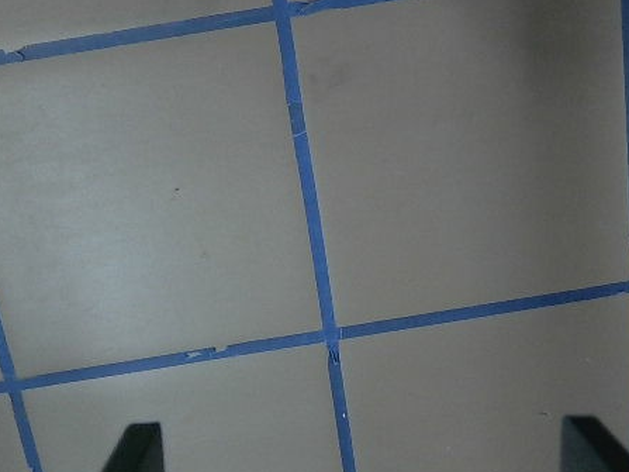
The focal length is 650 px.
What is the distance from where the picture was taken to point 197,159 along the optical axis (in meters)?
0.455

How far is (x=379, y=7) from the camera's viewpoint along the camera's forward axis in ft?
1.413

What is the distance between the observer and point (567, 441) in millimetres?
144

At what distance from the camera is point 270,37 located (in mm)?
434

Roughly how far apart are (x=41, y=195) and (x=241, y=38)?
7.00 inches

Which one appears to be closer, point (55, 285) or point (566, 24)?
point (566, 24)

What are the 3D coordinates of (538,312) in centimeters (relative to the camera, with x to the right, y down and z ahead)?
(16.9, 5.7, 49.9)

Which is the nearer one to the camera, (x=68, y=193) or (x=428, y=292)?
(x=68, y=193)

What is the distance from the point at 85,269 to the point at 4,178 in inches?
3.32

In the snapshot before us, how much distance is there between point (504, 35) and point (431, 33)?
0.165ft

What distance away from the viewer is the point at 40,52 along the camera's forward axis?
1.410 feet

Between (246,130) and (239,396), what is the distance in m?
0.204

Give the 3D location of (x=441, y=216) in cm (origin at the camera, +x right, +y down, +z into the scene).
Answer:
(9.2, -1.4, 47.4)

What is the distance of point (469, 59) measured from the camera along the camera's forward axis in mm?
443

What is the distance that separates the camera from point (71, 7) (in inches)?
16.65

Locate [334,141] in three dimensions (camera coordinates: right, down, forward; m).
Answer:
(0.014, -0.066, 0.455)

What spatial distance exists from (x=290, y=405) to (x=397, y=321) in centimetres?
10.5

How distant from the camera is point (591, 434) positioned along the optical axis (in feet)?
0.446

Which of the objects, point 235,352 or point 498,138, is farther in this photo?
point 235,352

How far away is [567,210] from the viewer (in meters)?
0.477

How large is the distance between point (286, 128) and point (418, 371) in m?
0.212
